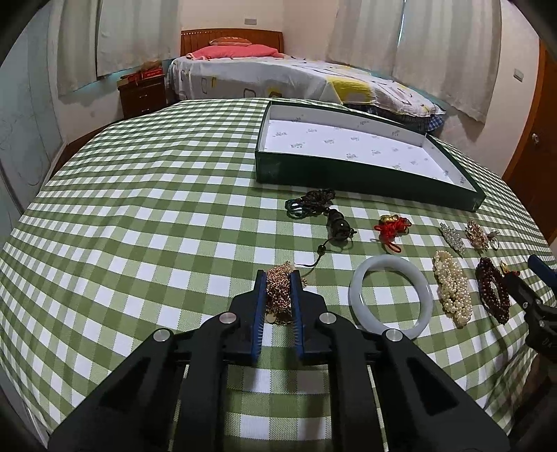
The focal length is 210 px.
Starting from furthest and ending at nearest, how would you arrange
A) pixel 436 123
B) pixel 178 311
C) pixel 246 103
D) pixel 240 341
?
pixel 436 123, pixel 246 103, pixel 178 311, pixel 240 341

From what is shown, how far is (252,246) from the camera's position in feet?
0.519

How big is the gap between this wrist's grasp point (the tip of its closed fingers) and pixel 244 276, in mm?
25

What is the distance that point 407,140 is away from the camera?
360 mm

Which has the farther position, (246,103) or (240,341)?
(246,103)

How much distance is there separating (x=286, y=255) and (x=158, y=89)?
216.4cm

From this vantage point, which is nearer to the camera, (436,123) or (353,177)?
(353,177)

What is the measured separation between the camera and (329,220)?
0.175 meters

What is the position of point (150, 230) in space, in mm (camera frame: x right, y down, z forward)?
(-108, 5, 159)

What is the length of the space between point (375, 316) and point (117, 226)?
0.224m

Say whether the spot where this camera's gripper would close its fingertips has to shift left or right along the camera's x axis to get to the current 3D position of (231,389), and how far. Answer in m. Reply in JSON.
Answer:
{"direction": "left", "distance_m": 0.025}

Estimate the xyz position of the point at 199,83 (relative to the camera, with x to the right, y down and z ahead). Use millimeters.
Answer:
(-541, -961, 1160)

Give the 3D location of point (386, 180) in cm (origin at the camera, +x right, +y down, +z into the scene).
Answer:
(11.3, -4.6, 20.3)

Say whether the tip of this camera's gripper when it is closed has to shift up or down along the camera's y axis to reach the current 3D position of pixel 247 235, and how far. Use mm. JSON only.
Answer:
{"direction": "up", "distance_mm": 26}

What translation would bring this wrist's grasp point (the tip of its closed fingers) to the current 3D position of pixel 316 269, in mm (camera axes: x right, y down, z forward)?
(27, -3, 18)

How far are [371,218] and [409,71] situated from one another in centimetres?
190.4

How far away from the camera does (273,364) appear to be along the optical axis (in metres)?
0.101

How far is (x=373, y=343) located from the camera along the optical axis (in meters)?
0.066

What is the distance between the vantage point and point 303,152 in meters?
0.265

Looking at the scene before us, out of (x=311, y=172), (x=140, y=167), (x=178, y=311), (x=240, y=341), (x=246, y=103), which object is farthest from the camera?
(x=246, y=103)

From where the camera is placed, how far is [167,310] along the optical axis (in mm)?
115

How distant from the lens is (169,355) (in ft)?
0.184

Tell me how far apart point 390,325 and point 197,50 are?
2497 millimetres

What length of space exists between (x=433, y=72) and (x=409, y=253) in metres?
1.835

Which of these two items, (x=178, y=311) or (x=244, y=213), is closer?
(x=178, y=311)

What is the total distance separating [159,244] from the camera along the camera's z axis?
0.491 ft
